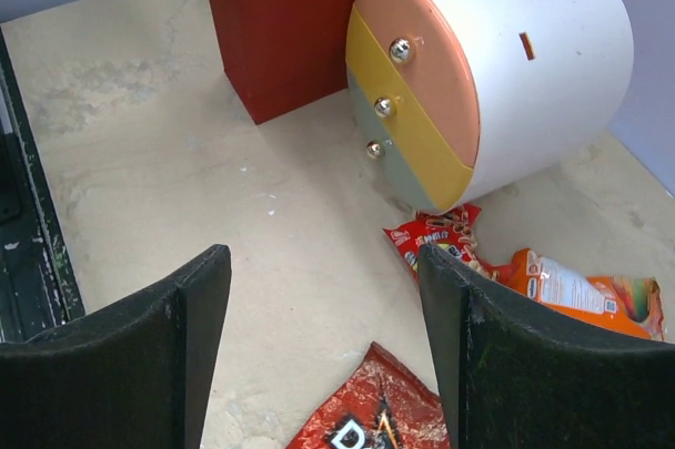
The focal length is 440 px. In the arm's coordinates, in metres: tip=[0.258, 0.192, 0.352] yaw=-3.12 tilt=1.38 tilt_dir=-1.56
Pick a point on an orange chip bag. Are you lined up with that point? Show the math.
Orange chip bag: pixel (624, 305)
Where the gripper would land if lowered vertically: (317, 375)
Error right in the image ≈ 0.324 m
Error up in the image ≈ 0.063 m
Image right, in the arm's axes = (cos(yaw), sin(yaw)) = (cos(-3.12), sin(-3.12)) = (-1.000, -0.022)
Image up, in the arm's axes = (-sin(yaw), cos(yaw)) = (0.022, -1.000)
Move = error right · image right + error up · image up = 0.324 · (-1.000, -0.022) + 0.063 · (0.022, -1.000) = (-0.323, -0.070) m
Target = tip + move = (0.258, 0.192) + (-0.323, -0.070) = (-0.065, 0.122) m
Distance to move = √((-0.323)² + (-0.070)²) = 0.330 m
Lined up (within 0.02 m)? 0.330 ≥ 0.02, so no
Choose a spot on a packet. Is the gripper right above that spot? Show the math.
Packet: pixel (382, 420)
Where the gripper would land if lowered vertically: (317, 375)
Error right in the image ≈ 0.063 m
Error up in the image ≈ -0.043 m
Image right, in the arm's axes = (cos(yaw), sin(yaw)) = (cos(-3.12), sin(-3.12)) = (-1.000, -0.022)
Image up, in the arm's axes = (-sin(yaw), cos(yaw)) = (0.022, -1.000)
Move = error right · image right + error up · image up = 0.063 · (-1.000, -0.022) + (-0.043) · (0.022, -1.000) = (-0.064, 0.042) m
Target = tip + move = (0.258, 0.192) + (-0.064, 0.042) = (0.194, 0.234) m
Distance to move = √((-0.064)² + 0.042²) = 0.077 m
Lined up (within 0.02 m)? 0.077 ≥ 0.02, so no
